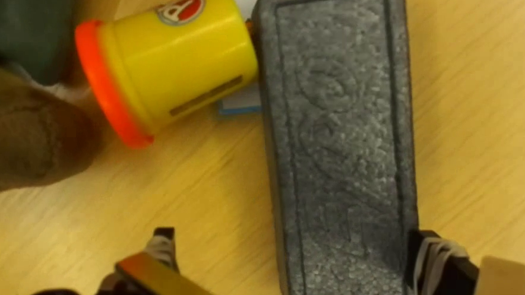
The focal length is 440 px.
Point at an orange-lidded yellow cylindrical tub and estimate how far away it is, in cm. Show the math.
Pixel: (189, 58)
Endpoints: (92, 90), (253, 47)
Size in the image = √((253 - 92)² + (90 - 47)²) = 167 px
Real size ≈ 5.5 cm
Depth = focal length · real size / size in the image = 440 · 5.5 / 167 = 14.5 cm
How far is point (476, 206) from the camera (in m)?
0.179
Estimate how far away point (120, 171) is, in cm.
19.7
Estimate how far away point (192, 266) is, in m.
0.200
